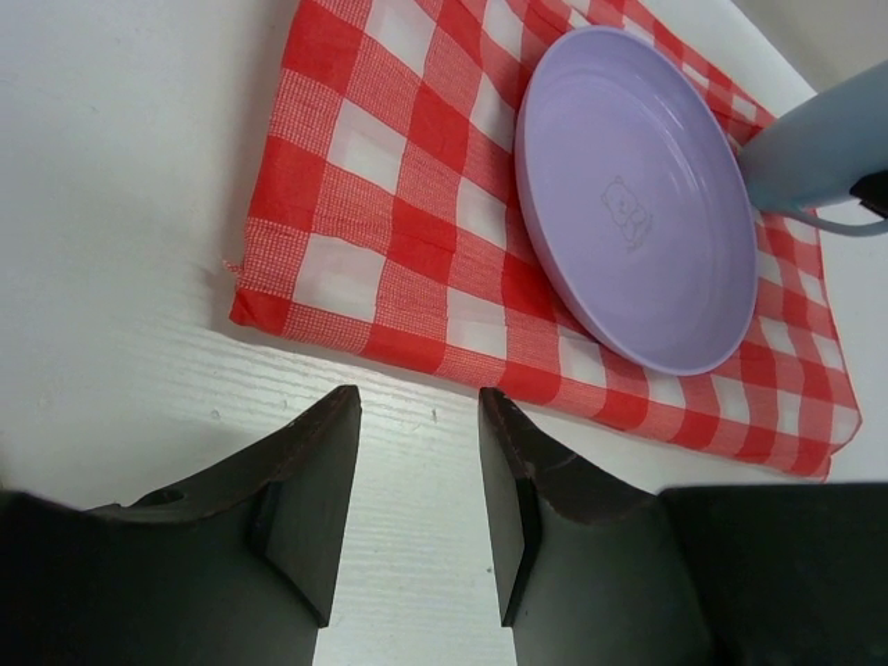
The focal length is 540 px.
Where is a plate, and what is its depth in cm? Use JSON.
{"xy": [636, 208], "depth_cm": 32.2}
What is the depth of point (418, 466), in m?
0.226
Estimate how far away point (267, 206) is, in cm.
18.5
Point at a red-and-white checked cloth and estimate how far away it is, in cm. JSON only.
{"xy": [390, 255], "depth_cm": 21.0}
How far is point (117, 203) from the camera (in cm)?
18.0
